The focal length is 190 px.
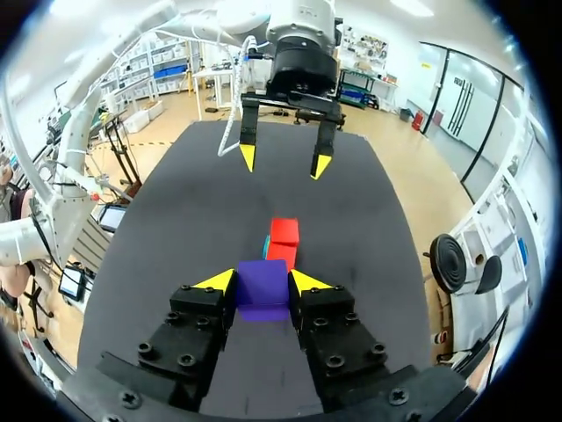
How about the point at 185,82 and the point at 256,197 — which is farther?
the point at 185,82

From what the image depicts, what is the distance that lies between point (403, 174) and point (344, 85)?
2457 mm

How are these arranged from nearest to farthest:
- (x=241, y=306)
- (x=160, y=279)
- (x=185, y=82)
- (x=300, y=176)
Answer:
(x=241, y=306)
(x=160, y=279)
(x=300, y=176)
(x=185, y=82)

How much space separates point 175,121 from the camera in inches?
93.15

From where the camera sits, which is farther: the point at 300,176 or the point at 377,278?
the point at 300,176

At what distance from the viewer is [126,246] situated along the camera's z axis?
0.956ft

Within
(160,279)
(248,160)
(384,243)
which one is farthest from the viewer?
(384,243)

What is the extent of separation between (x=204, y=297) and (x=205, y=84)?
14.155 feet

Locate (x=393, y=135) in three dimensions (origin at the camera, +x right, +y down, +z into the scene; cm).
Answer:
(209.7, -115.2, 243.9)

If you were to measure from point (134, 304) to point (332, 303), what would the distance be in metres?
0.327

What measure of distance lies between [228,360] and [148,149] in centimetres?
241.2

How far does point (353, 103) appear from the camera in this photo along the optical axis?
314.9 cm

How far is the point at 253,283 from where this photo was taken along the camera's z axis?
93mm

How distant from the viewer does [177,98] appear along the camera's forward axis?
321.6cm

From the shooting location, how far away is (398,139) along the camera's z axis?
2387mm

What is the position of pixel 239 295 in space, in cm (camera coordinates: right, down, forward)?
(-1.5, 4.8, 8.8)

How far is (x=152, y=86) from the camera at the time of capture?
316.8 cm

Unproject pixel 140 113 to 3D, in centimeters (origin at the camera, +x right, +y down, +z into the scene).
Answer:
(-213.2, -150.5, 226.0)

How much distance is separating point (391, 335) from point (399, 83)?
5.087 m

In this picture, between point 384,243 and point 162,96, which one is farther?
point 162,96

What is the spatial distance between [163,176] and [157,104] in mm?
3170

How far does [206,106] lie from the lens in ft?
8.870

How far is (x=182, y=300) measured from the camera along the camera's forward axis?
6.3cm
